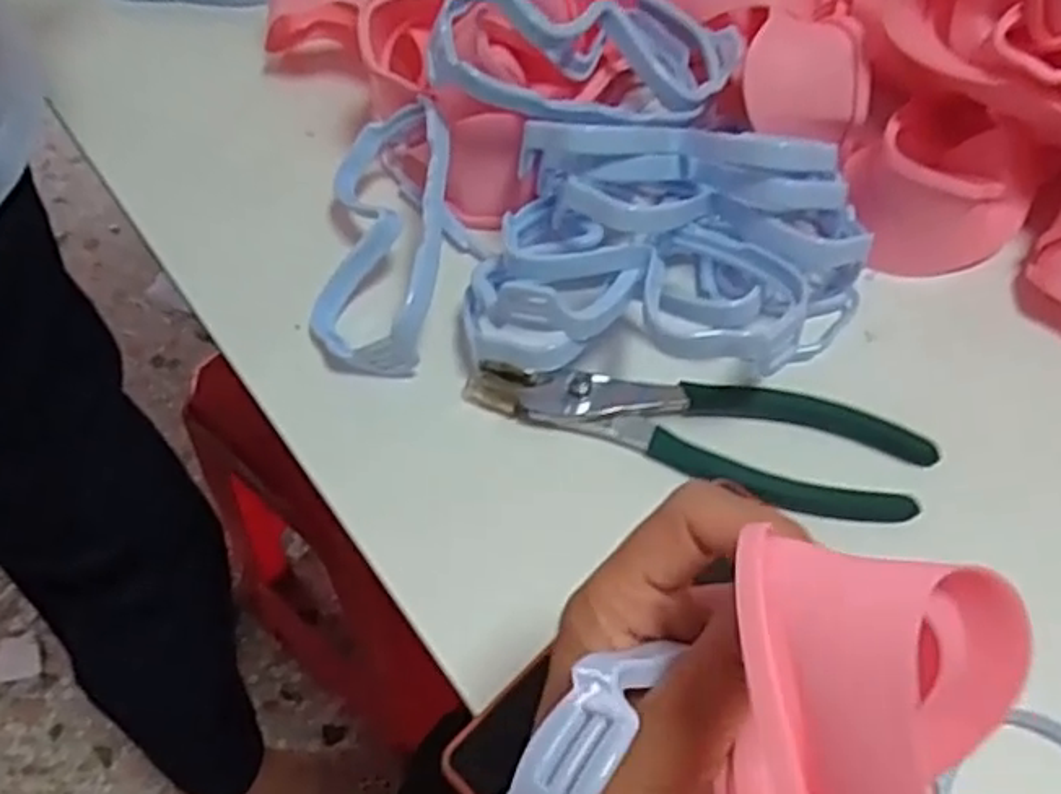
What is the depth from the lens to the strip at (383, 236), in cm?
46.6
